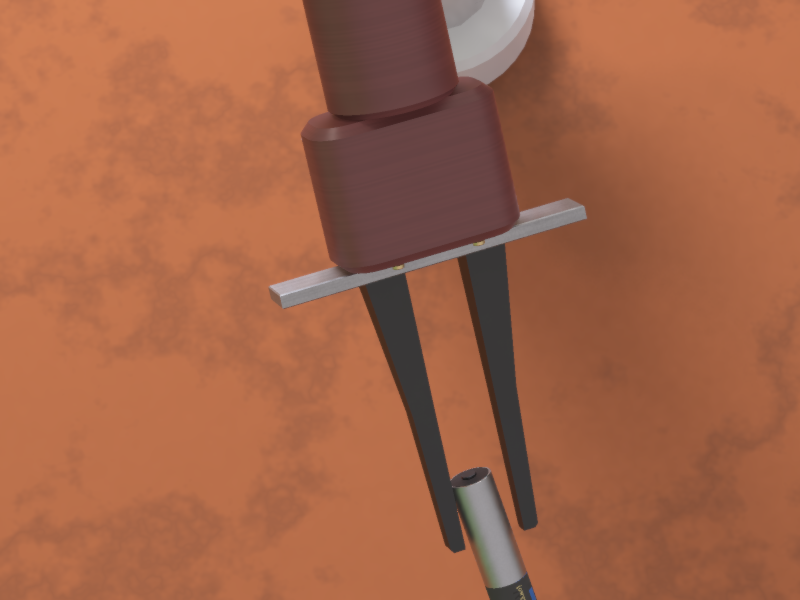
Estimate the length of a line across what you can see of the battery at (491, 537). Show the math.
Actual size ≈ 1.8 cm
Endpoints: (470, 545), (511, 531)
Size in the image = √((511 − 470)² + (545 − 531)²) = 43 px
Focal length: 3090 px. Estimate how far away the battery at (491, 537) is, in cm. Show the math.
Distance from the camera = focal length × actual size ÷ size in the image = 3090 × 1.8 ÷ 43 = 129.3 cm
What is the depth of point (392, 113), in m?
1.190
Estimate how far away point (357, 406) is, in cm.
157.0
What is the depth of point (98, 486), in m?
1.555
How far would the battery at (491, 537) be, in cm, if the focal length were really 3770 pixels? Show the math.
Distance from the camera = focal length × actual size ÷ size in the image = 3770 × 1.8 ÷ 43 = 157.8 cm
